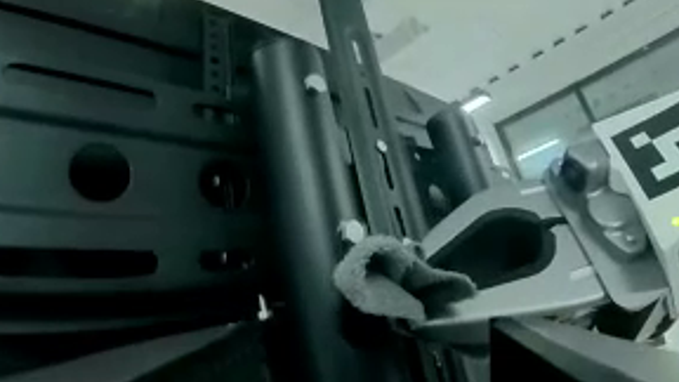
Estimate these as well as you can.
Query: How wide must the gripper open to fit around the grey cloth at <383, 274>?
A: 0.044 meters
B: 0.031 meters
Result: B
